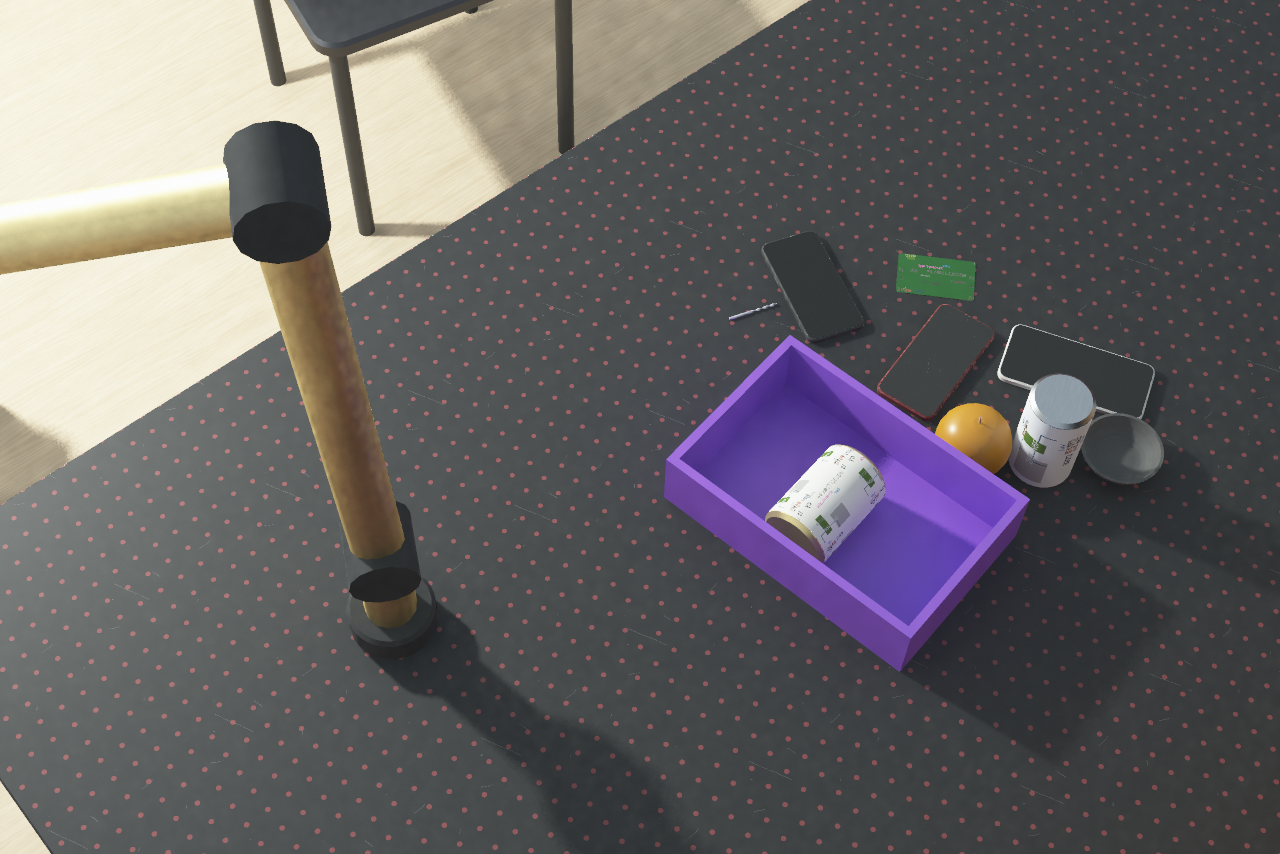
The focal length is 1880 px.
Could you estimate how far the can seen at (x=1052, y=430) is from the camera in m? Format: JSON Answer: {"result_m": 1.85}
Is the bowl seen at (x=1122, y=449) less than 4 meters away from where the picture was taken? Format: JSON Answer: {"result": true}
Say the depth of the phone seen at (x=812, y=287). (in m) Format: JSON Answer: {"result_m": 2.07}
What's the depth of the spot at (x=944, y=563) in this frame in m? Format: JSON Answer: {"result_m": 1.90}
